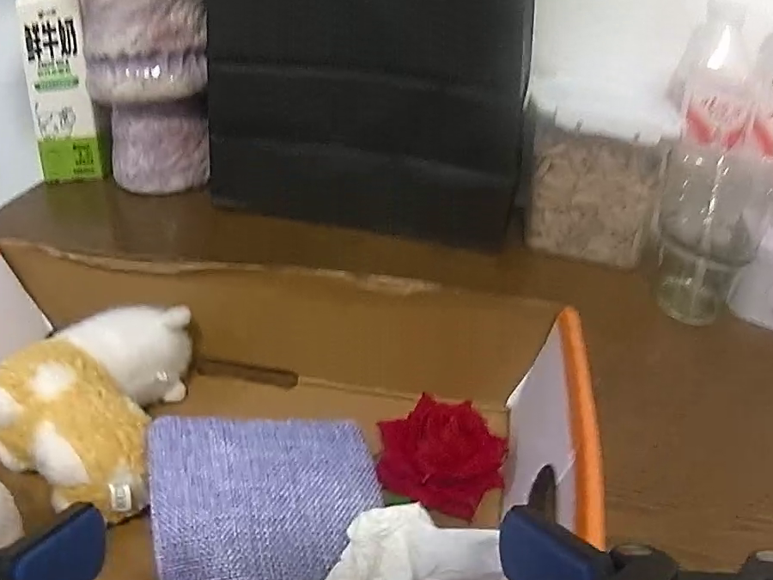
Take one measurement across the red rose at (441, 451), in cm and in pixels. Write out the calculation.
Physical size ≈ 6.3 cm
Opposite edges: (377, 423), (503, 479)
Size in pixels = sqrt((503 - 377)^2 + (479 - 423)^2) = 138 px
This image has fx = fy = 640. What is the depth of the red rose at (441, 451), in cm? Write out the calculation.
Distance from the camera = focal length * physical size / size in pixels = 640 * 6.3 / 138 = 29.2 cm
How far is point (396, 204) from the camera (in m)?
0.485
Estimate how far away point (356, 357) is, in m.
0.334
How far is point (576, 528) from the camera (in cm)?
19.3
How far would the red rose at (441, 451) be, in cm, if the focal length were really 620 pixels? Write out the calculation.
Distance from the camera = focal length * physical size / size in pixels = 620 * 6.3 / 138 = 28.3 cm
